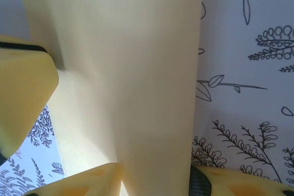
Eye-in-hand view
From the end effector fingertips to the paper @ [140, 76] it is 5 centimeters.
